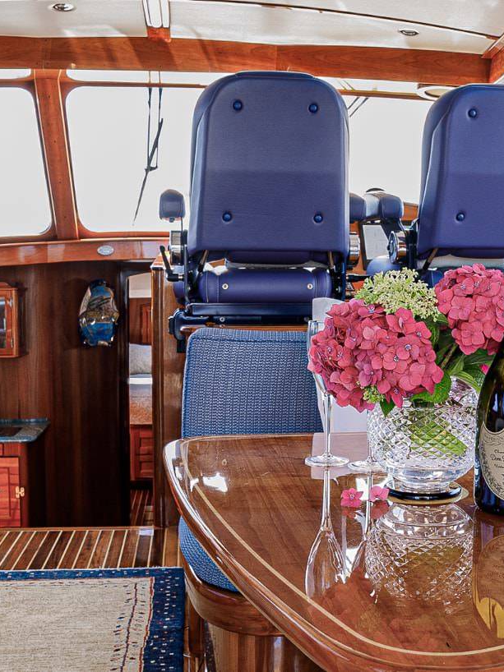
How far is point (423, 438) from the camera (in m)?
0.97
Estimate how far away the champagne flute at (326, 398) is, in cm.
113.9
